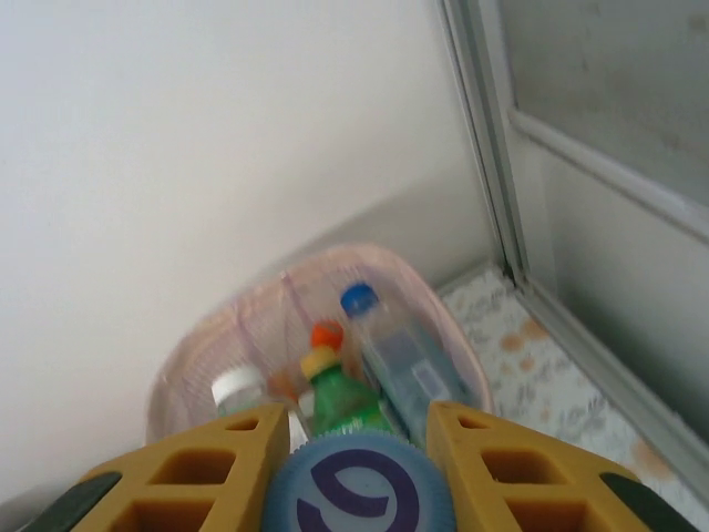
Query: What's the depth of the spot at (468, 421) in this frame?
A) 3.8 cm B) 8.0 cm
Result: B
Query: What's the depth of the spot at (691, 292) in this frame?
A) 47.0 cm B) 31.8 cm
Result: A
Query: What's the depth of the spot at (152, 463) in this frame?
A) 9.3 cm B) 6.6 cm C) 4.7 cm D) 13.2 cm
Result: B
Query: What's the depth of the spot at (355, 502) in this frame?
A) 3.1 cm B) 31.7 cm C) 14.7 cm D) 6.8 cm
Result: D
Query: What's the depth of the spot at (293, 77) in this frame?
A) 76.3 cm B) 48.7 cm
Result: B
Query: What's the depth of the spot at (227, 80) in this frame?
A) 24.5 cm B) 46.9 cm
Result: B
